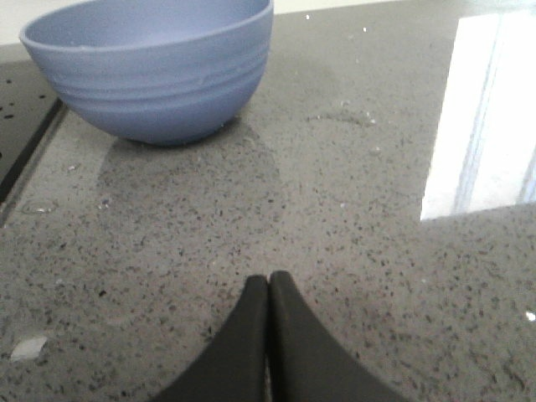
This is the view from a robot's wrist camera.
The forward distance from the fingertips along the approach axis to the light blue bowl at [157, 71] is 4 inches.
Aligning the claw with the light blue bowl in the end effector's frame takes 2 inches left and 2 inches up.
